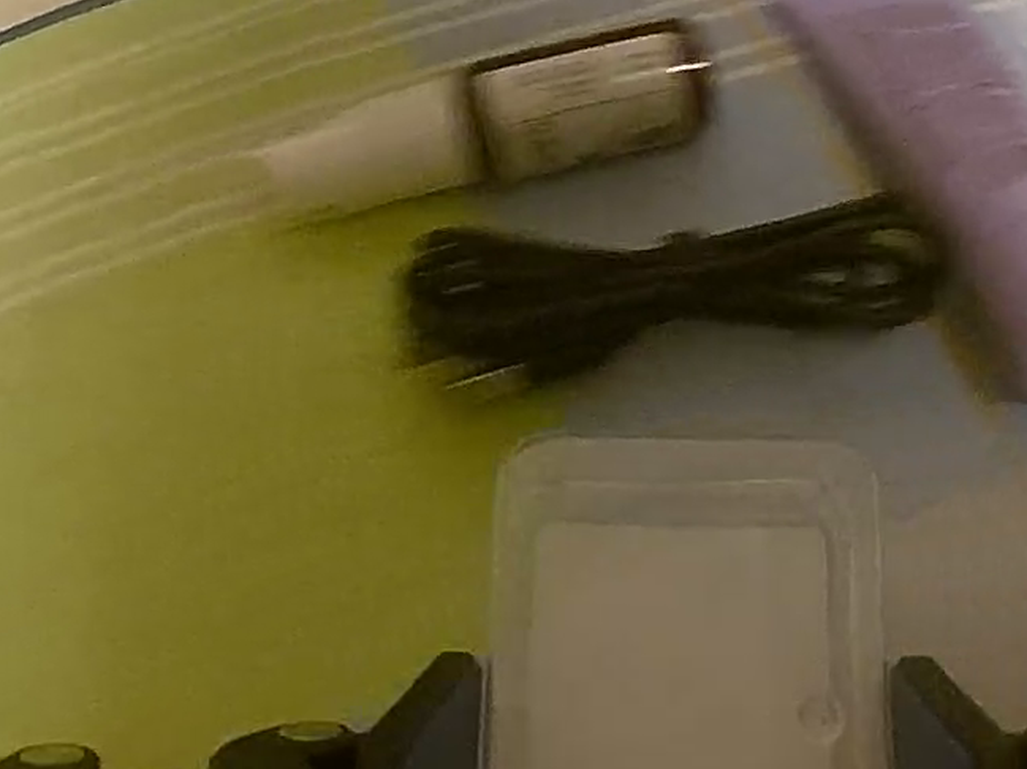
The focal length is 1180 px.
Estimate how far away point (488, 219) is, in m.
0.22
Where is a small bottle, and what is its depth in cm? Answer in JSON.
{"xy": [616, 92], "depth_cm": 21.0}
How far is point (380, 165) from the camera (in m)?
0.21
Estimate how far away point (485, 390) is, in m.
0.20
